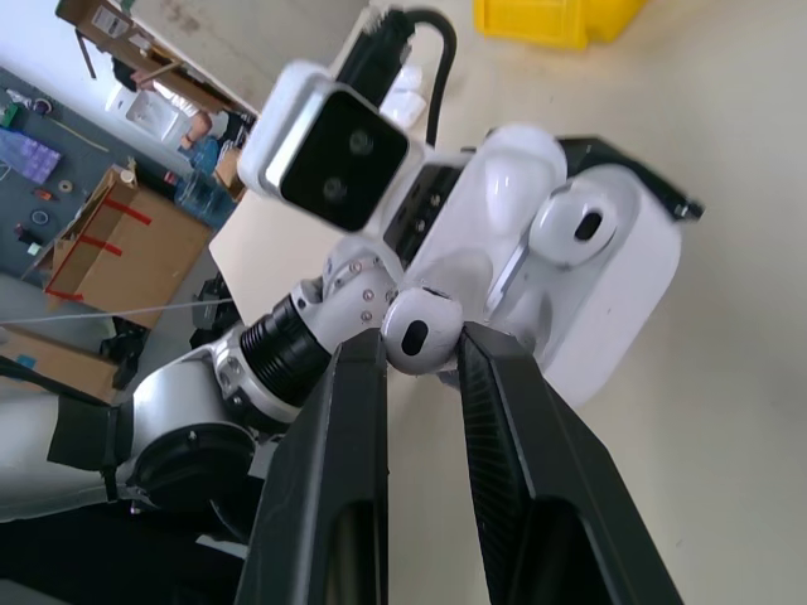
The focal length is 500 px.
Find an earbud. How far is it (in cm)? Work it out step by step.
Location: (573, 227)
Edges: (552, 262), (595, 191)
Size in pixels = √((595 - 552)² + (262 - 191)²) = 83 px
True size ≈ 2.0 cm
Distance = focal length × true size / size in pixels = 500 × 2.0 / 83 = 12.0 cm
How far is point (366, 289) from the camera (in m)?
0.26
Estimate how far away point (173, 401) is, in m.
0.27
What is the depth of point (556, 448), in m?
0.06
